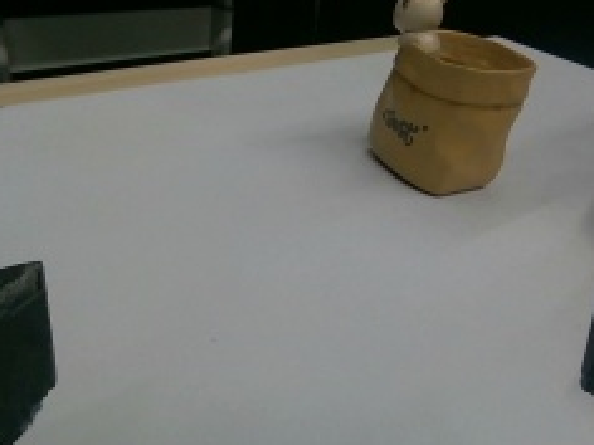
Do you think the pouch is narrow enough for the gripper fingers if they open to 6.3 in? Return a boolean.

True

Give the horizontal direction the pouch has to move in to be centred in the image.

Left

